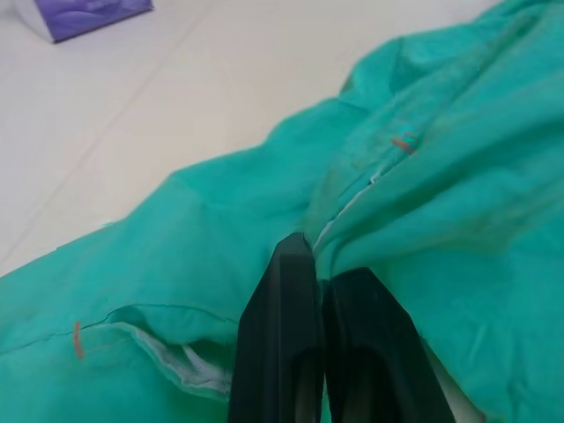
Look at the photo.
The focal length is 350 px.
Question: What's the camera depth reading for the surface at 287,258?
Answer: 0.073 m, roughly.

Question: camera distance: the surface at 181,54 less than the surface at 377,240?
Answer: No.

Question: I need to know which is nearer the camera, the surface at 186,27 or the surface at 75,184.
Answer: The surface at 75,184 is nearer the lens.

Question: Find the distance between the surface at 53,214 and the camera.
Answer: It's roughly 0.204 m from the lens.

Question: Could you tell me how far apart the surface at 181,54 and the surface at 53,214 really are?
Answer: Approximately 0.204 m.

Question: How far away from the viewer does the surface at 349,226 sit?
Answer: I'd say 0.075 m.

